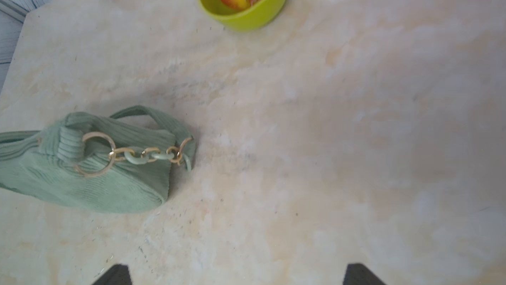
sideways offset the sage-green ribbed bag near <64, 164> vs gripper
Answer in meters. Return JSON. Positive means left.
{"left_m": 0.130}
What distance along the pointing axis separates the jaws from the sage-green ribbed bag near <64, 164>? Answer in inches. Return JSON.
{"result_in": 3.4}
